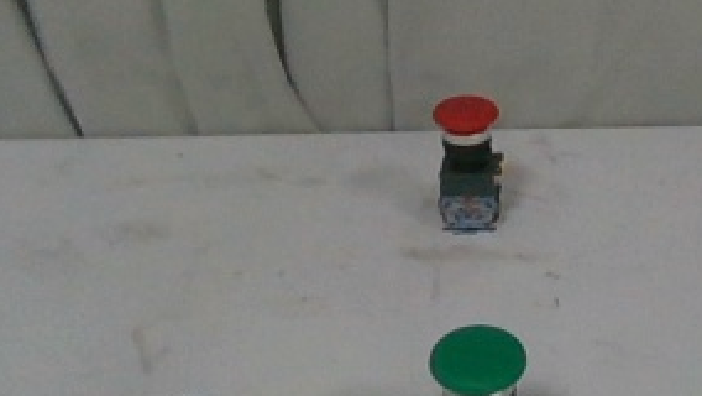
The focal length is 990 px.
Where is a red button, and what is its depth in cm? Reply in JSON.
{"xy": [468, 112], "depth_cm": 57.3}
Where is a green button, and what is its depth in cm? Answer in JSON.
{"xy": [480, 360], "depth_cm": 38.5}
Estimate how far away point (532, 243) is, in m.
0.588
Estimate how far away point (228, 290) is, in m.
0.559
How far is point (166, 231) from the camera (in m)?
0.614
